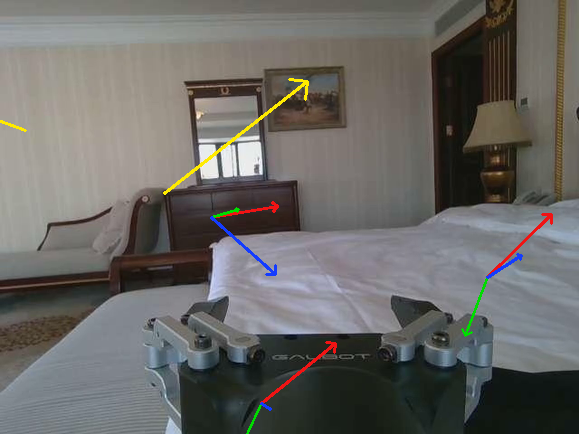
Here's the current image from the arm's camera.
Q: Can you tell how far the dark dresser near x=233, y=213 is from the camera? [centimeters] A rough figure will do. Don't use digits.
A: three hundred eleven centimetres
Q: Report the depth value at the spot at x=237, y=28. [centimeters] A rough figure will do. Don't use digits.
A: three hundred forty-two centimetres
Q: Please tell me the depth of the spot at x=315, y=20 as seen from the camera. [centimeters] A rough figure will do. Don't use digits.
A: three hundred fifty centimetres
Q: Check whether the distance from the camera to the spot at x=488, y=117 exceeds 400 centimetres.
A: nope
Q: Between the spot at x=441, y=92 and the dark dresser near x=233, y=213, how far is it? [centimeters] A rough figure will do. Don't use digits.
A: two hundred forty-four centimetres
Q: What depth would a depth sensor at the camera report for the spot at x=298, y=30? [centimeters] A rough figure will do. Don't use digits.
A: three hundred fifty-one centimetres
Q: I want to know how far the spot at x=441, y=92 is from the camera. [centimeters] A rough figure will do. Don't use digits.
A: three hundred sixty-three centimetres
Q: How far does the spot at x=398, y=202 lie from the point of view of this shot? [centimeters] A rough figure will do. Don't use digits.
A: three hundred eighty-one centimetres
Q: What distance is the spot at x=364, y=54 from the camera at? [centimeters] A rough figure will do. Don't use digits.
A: three hundred sixty-two centimetres
